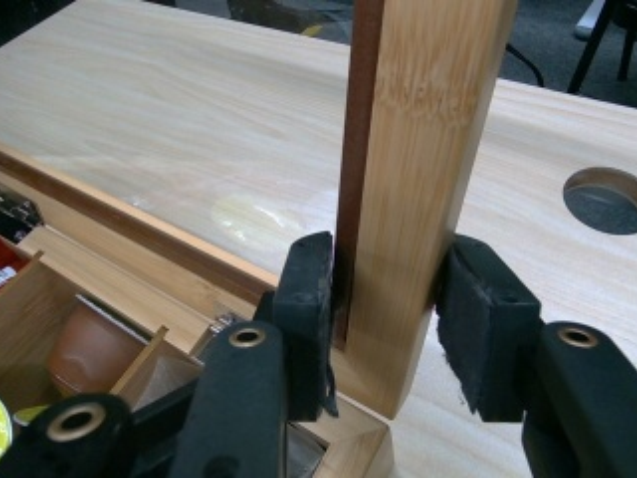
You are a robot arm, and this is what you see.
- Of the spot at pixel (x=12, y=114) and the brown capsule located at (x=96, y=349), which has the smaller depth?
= brown capsule located at (x=96, y=349)
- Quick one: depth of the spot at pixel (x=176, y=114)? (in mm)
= 340
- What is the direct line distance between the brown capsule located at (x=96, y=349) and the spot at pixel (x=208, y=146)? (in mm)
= 179
